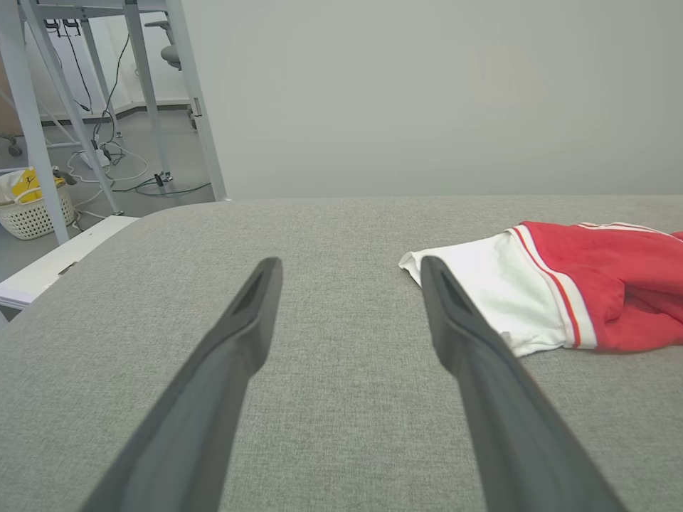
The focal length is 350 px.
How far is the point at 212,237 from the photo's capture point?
1.292 feet

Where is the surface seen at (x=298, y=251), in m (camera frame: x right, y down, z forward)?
(-0.044, -0.005, 0.354)

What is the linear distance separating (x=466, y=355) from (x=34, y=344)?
35.1 centimetres

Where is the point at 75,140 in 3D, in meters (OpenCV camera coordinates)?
(-1.664, -0.722, 2.067)

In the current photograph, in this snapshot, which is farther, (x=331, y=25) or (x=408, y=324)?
(x=331, y=25)

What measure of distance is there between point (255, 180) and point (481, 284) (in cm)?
57.5

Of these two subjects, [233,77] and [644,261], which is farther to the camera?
[233,77]

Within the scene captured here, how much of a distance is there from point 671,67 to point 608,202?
0.339 metres

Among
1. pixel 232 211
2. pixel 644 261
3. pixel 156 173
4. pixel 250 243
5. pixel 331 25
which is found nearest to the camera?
pixel 644 261

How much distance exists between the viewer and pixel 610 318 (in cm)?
23.9

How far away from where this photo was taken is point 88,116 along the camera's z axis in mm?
2091

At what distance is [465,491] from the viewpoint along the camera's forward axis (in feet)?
0.586

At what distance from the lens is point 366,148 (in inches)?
26.45

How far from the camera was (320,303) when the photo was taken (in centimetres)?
28.7

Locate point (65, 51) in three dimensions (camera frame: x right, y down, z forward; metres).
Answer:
(-1.611, -1.192, 1.885)

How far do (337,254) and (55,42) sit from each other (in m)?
2.519

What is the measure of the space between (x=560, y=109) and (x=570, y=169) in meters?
0.121

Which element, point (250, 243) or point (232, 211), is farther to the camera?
point (232, 211)

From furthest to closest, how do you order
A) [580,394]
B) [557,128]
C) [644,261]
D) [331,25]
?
[557,128]
[331,25]
[644,261]
[580,394]

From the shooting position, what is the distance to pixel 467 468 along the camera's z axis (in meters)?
0.187

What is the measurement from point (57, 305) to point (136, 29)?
1339 mm

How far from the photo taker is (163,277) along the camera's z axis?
0.337 metres

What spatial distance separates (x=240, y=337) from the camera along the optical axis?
73mm
